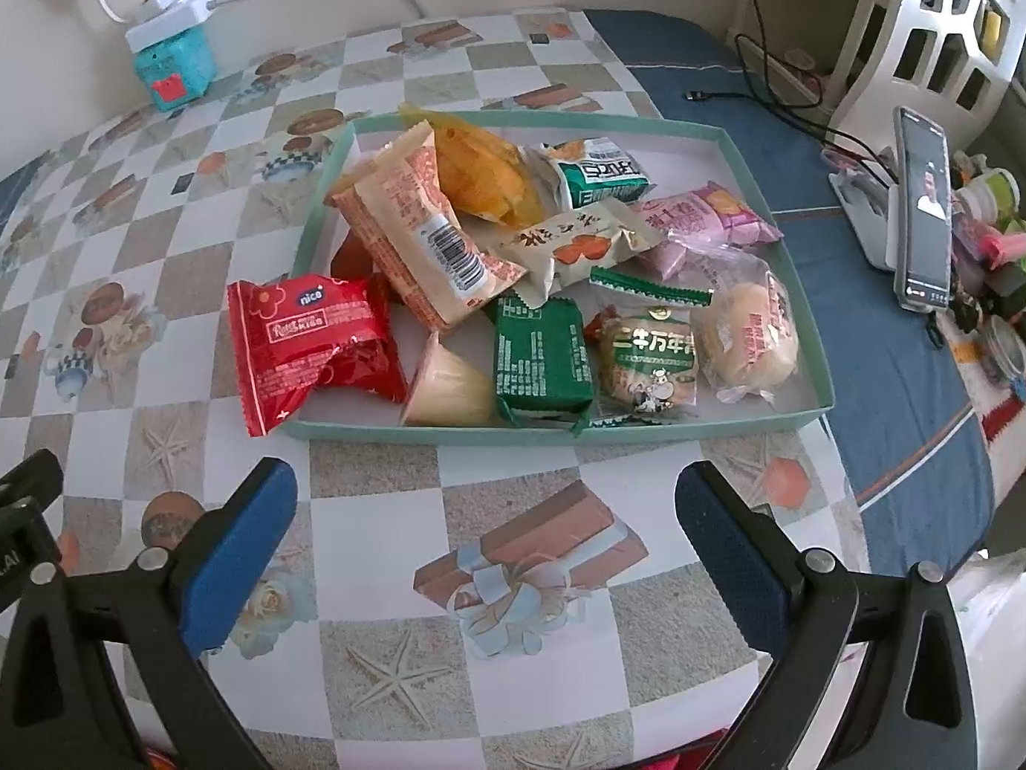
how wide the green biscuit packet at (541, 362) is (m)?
0.04 m or so.
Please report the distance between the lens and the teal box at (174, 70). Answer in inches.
15 in, roughly.
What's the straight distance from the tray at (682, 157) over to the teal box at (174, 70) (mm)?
My estimate is 537 mm.
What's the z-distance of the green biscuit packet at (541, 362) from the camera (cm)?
Depth: 19 cm.
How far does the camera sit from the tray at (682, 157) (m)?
That's 0.32 m.
